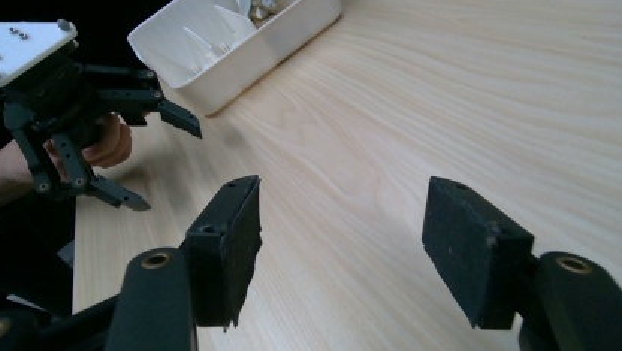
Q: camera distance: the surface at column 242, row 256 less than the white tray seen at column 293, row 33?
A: yes
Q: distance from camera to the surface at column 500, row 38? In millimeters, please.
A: about 256 mm
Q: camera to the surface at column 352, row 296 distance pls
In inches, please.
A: about 7.0 in
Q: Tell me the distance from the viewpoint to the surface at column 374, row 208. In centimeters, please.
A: about 20.8 cm
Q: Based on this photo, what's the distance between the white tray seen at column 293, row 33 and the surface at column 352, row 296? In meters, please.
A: about 0.296 m
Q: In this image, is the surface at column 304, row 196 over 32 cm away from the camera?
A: no
